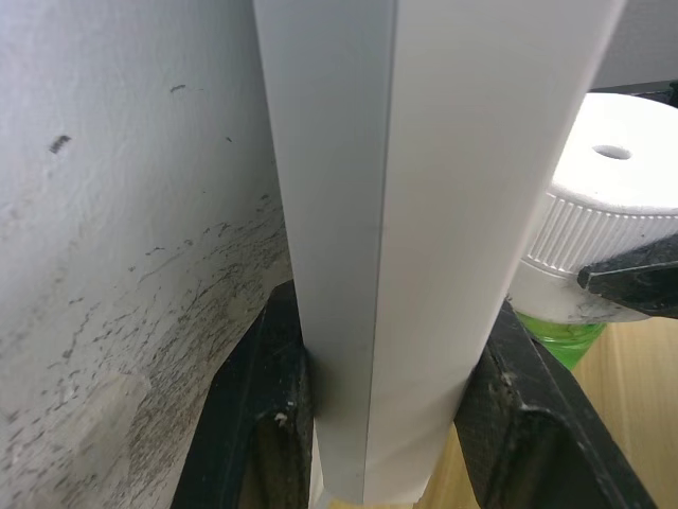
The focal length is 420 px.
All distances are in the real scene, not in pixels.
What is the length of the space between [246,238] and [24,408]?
49 millimetres

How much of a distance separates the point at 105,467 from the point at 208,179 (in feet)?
0.201

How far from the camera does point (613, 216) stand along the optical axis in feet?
0.284

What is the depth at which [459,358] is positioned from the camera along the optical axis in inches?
2.47

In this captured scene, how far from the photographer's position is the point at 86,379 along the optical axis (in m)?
0.071

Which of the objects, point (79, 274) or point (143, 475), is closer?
point (79, 274)

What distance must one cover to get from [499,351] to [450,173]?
3.1 centimetres

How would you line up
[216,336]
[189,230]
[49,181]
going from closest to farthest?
[49,181] < [189,230] < [216,336]

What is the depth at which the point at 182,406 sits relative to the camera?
9.9 cm

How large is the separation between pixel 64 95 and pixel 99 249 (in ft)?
0.075

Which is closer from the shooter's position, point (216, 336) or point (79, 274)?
point (79, 274)

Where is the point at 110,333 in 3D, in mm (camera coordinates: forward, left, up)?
(72, 40, -14)

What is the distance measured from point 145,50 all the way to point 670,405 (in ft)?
1.378

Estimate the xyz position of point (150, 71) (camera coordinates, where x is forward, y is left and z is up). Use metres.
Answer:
(0.061, 0.027, 0.027)

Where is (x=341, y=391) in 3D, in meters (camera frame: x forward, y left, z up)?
(0.070, -0.001, -0.023)

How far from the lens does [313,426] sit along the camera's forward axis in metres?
0.077

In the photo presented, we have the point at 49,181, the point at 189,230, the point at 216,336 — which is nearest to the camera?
the point at 49,181

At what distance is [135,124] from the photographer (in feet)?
0.202

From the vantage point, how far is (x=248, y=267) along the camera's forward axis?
0.099 m

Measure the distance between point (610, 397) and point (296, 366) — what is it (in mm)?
364

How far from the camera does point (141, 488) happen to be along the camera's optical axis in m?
0.096

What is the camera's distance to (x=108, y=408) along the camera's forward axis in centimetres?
7.8
